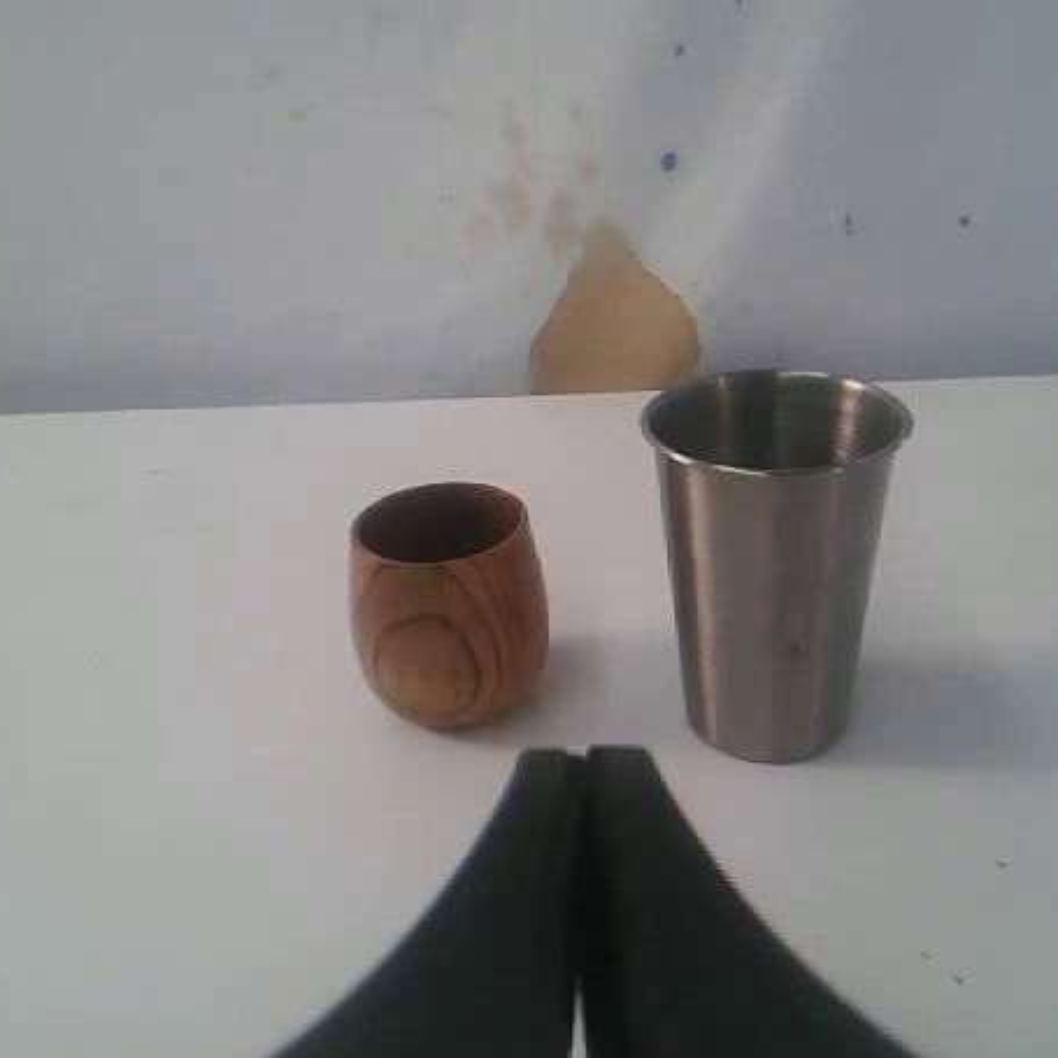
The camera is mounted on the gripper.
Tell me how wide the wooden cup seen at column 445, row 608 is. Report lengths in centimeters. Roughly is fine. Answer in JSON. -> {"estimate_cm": 7}
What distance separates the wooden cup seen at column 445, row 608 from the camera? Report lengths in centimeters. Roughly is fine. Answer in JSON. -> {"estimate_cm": 38}
